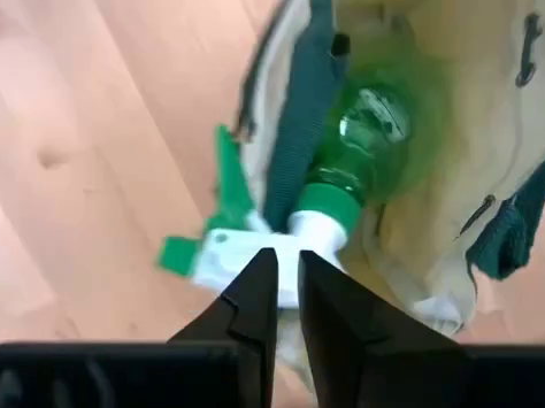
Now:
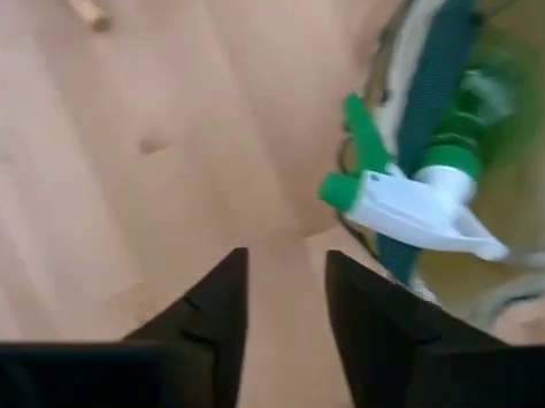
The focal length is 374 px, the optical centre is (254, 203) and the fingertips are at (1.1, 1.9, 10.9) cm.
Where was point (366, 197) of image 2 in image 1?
[206, 262]
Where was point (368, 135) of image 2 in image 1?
[232, 175]
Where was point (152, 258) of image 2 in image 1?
[64, 274]
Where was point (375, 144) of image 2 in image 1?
[239, 186]
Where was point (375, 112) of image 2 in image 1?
[242, 147]
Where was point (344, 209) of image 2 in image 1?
[184, 274]
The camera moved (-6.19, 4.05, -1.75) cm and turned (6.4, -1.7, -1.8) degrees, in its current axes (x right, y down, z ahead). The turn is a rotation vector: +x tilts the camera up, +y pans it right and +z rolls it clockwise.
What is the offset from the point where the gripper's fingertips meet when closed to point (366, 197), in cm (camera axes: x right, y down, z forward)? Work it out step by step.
Match in image 1: (206, 262)
Lens distortion: small
Corrected for the turn = (206, 262) rotated by (-6.4, 1.7, 1.8) degrees = (214, 304)
Disparity in x = 214 - 366 = -152 px
Pixels from centre = 214 - 254 = -40 px
Depth = (focal length * move right - pixels from centre * move ahead) / disparity = (374 * (-6.19) - (-40) * (-1.75)) / (-152) = (-2315.06 - 70) / (-152) = -2385.06 / (-152) = 15.7 cm
Right of the camera = (x - centre x) * depth / focal length = (366 - 254) * 15.7 / 374 = 4.7 cm
Down from the camera = (y - centre y) * depth / focal length = (197 - 203) * 15.7 / 374 = -0.3 cm
From the fingertips = (right, down, depth) - fingertips = (4.7, -0.3, 15.7) - (1.1, 1.9, 10.9) = (3.6, -2.2, 4.8) cm
Between the fingers? no
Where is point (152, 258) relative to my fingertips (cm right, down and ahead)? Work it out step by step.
Match in image 1: (64, 274)
Lens distortion: small
Corrected for the turn = (64, 274) rotated by (-6.4, 1.7, 1.8) degrees = (70, 311)
Disparity in x = 70 - 152 = -82 px
Pixels from centre = 70 - 254 = -184 px
Depth = (focal length * move right - pixels from centre * move ahead) / disparity = (374 * (-6.19) - (-184) * (-1.75)) / (-82) = (-2315.06 - 322) / (-82) = -2637.06 / (-82) = 32.2 cm
Right of the camera = (x - centre x) * depth / focal length = (152 - 254) * 32.2 / 374 = -8.8 cm
Down from the camera = (y - centre y) * depth / focal length = (258 - 203) * 32.2 / 374 = 4.7 cm
From the fingertips = (right, down, depth) - fingertips = (-8.8, 4.7, 32.2) - (1.1, 1.9, 10.9) = (-9.9, 2.8, 21.3) cm
Between the fingers? no
